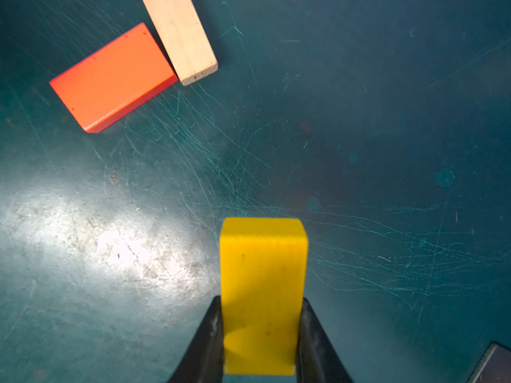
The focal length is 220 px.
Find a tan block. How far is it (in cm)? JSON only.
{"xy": [180, 37], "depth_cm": 12.8}
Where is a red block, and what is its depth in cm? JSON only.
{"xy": [113, 76], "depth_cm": 12.6}
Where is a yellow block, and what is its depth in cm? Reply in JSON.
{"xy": [263, 261], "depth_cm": 7.2}
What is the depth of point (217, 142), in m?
0.155
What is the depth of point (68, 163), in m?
0.142
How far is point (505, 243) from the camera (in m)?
0.211
